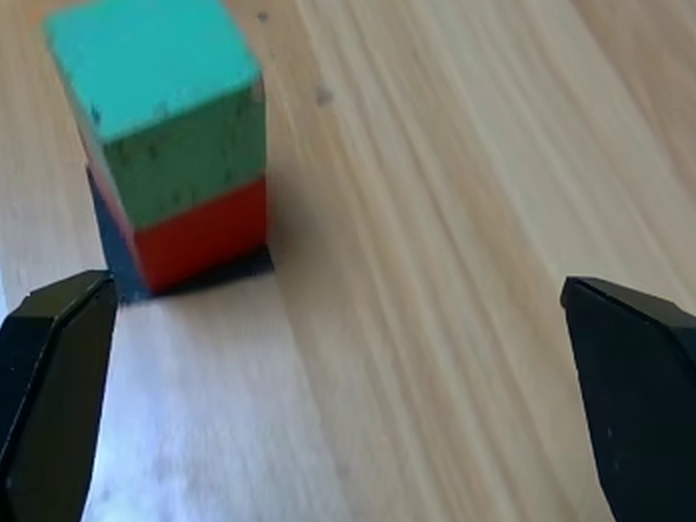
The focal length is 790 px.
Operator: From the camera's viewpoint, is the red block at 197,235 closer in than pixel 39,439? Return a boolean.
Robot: False
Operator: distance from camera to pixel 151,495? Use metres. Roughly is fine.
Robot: Close to 0.20 metres.
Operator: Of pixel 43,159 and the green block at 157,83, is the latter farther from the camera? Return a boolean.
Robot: False
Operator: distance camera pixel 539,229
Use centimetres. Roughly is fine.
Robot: About 25 centimetres.
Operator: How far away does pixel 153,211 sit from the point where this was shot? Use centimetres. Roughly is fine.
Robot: 20 centimetres from the camera.
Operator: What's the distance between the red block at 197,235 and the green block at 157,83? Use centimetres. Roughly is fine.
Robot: Roughly 5 centimetres.
